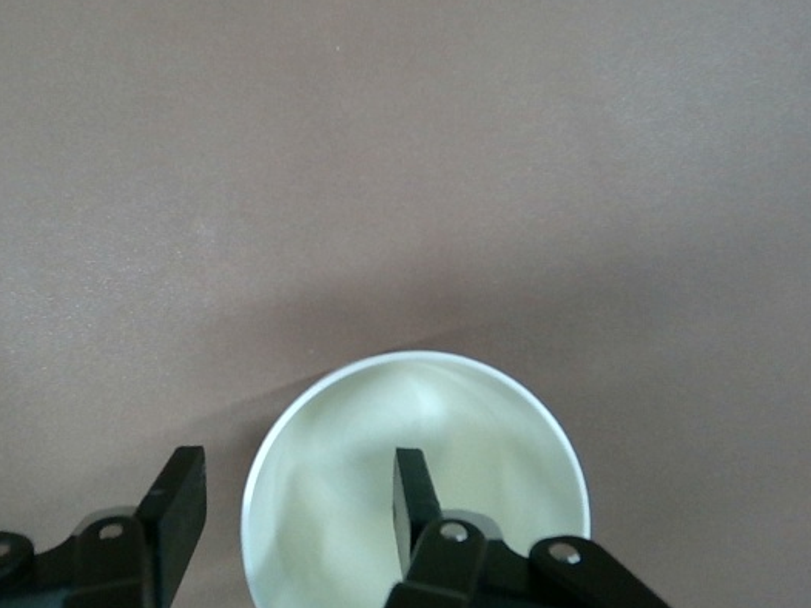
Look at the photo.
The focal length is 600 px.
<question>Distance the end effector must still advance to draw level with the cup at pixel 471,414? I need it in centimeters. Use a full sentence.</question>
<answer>Along where the gripper points, the separation between its tips and the cup at pixel 471,414 is 3.7 centimeters.</answer>
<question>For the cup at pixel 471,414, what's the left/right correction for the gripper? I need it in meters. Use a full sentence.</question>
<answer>Compared with the fingertips, the cup at pixel 471,414 sits off to the side by 0.056 meters to the right.</answer>
